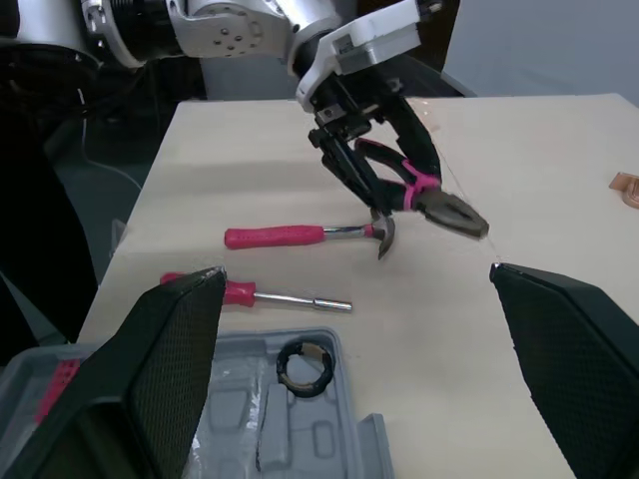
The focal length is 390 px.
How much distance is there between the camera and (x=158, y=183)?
1.644 ft

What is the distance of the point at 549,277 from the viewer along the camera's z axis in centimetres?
8.2

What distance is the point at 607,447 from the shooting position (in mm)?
62

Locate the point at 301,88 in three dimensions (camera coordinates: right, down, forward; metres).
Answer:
(-0.014, -0.105, 0.273)

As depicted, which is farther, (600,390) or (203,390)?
(203,390)

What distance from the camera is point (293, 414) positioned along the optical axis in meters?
0.280

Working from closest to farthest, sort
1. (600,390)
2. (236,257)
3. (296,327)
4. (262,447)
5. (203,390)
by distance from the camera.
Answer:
(600,390) → (203,390) → (262,447) → (296,327) → (236,257)

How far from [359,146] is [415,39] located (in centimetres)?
9.6

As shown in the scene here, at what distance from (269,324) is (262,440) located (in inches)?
4.19

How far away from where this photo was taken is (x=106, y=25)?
10.59 inches

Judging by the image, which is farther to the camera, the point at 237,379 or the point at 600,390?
the point at 237,379

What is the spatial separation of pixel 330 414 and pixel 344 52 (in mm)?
240

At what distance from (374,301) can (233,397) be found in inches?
5.97

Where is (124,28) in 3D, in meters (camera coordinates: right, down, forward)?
(-0.137, -0.148, 0.272)

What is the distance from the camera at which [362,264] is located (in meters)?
0.402

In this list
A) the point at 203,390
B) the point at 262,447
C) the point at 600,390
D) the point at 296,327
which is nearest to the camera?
the point at 600,390

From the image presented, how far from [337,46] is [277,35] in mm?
72

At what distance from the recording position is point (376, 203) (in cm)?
28.0

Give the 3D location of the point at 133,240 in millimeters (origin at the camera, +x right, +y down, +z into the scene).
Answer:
(-202, 1, 422)

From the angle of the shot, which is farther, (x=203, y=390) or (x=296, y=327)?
(x=296, y=327)

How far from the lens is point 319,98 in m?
0.270

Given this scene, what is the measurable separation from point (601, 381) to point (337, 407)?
23.9 centimetres

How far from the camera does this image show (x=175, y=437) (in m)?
0.069
